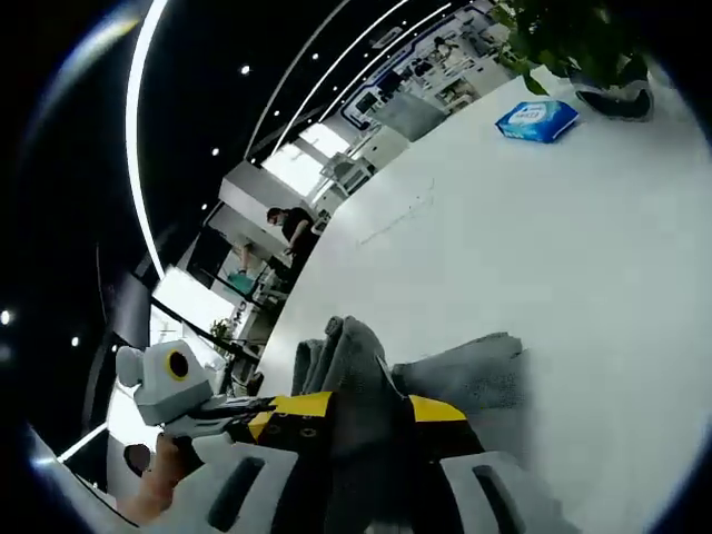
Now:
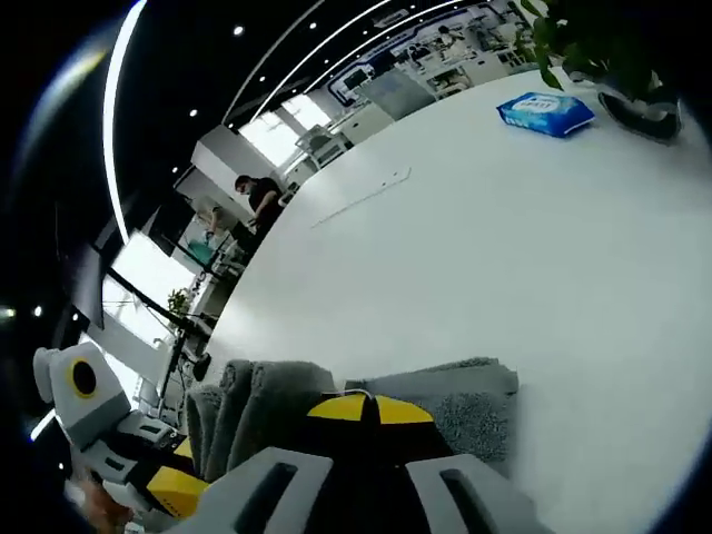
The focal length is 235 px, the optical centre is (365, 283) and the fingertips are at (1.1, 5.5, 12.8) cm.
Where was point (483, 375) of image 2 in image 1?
[494, 344]
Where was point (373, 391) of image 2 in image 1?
[413, 372]
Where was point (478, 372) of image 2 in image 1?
[491, 342]
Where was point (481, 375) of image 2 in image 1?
[492, 344]
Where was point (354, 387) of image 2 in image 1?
[399, 369]
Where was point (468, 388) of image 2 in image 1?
[483, 356]
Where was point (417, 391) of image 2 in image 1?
[446, 363]
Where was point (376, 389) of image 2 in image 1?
[416, 371]
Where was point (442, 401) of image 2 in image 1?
[463, 368]
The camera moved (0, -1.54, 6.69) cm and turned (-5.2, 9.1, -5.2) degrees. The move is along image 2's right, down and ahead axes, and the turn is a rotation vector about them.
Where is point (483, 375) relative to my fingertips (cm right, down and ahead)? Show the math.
Same point in image 1: (494, 344)
Lens distortion: noticeable, but triangulation still works here
With the camera's turn undone = (494, 344) rotated by (5.2, -9.1, 5.2) degrees = (443, 327)
Disparity in y = 327 - 375 = -48 px
Pixels from centre = 327 - 283 = 44 px
Depth = (focal length * move down - pixels from centre * move ahead) / disparity = (235 * (-1.54) - 44 * 6.69) / (-48) = (-361.9 - 294.36) / (-48) = -656.26 / (-48) = 13.7 cm
Right of the camera: about 8.0 cm
Down from the camera: about 6.3 cm
Offset = (right, down, depth) - fingertips = (8.0, 6.3, 13.7) - (1.1, 5.5, 12.8) = (6.9, 0.8, 0.9) cm
Between the fingers? no
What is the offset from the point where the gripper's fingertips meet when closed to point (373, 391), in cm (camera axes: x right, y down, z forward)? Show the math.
Same point in image 1: (413, 372)
Lens distortion: small
With the camera's turn undone = (413, 372) rotated by (5.2, -9.1, 5.2) degrees = (367, 349)
Disparity in y = 349 - 391 = -42 px
Pixels from centre = 349 - 283 = 66 px
Depth = (focal length * move down - pixels from centre * move ahead) / disparity = (235 * (-1.54) - 66 * 6.69) / (-42) = (-361.9 - 441.54) / (-42) = -803.44 / (-42) = 19.1 cm
Right of the camera: about 0.7 cm
Down from the camera: about 9.4 cm
Offset = (right, down, depth) - fingertips = (0.7, 9.4, 19.1) - (1.1, 5.5, 12.8) = (-0.4, 3.9, 6.3) cm
Between the fingers? no
